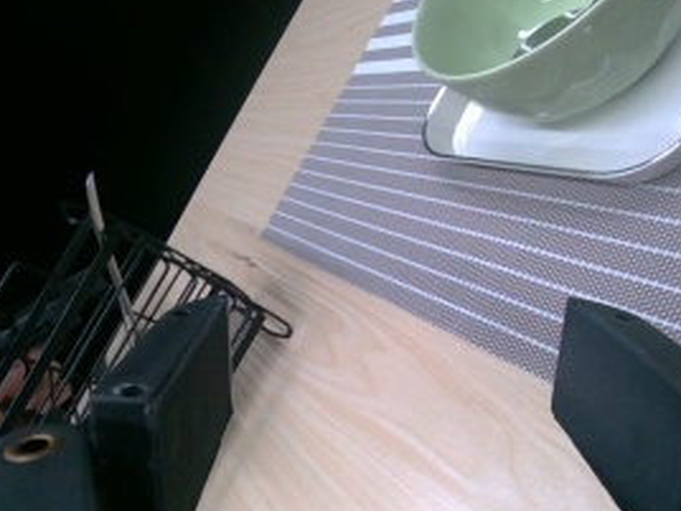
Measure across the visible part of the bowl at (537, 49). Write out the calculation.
Physical span ≈ 10.3 cm
Edges: (415, 54), (661, 54)
Apparent span = 661 - 415 = 246 px
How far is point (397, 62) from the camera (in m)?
0.403
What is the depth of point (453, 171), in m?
0.311
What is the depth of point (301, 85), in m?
0.515
